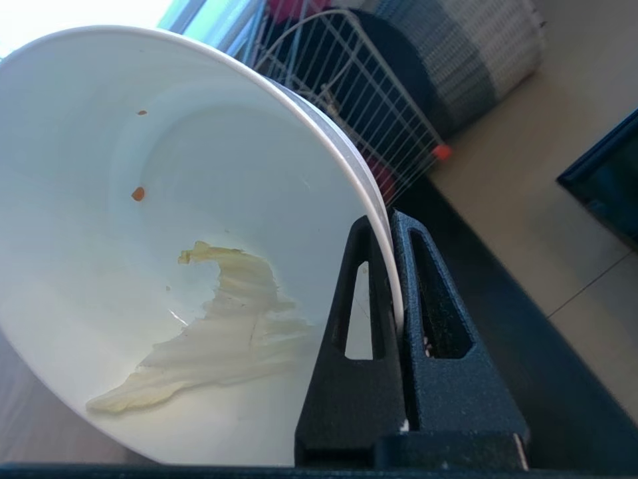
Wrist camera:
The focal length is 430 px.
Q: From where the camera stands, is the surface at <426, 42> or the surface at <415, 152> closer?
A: The surface at <426, 42>
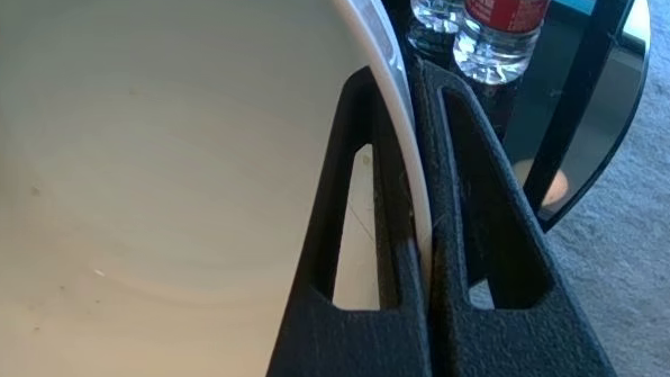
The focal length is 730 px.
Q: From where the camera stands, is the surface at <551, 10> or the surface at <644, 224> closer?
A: The surface at <551, 10>
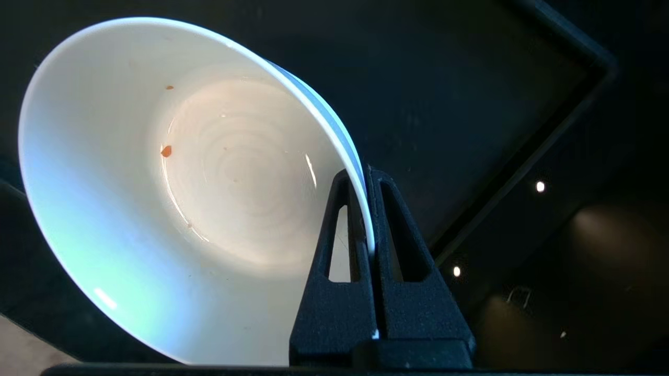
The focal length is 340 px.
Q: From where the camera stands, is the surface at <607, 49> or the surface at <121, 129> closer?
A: The surface at <121, 129>
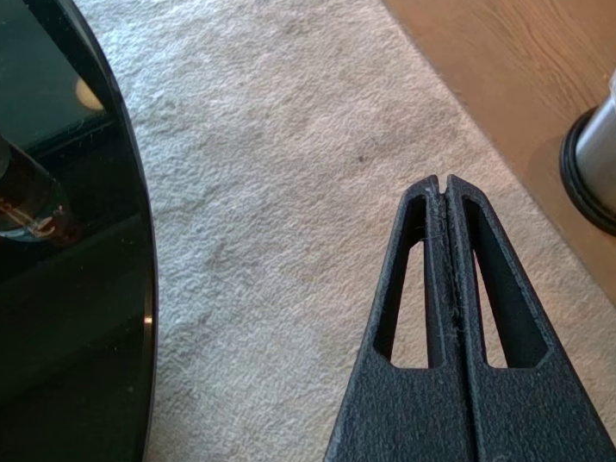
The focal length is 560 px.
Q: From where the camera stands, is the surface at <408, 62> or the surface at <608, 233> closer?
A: The surface at <608, 233>
